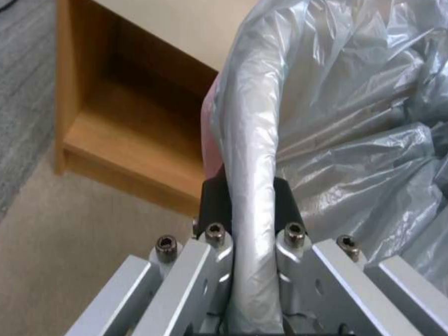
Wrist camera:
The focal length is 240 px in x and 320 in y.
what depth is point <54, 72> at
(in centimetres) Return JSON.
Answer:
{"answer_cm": 58.8}
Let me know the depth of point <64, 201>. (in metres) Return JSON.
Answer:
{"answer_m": 0.433}
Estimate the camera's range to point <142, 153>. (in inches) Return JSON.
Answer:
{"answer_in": 19.2}
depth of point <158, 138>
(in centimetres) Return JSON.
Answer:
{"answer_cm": 53.3}
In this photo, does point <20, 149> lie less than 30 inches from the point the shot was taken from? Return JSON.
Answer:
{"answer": true}
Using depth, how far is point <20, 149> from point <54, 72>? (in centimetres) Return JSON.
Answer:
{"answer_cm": 21.1}
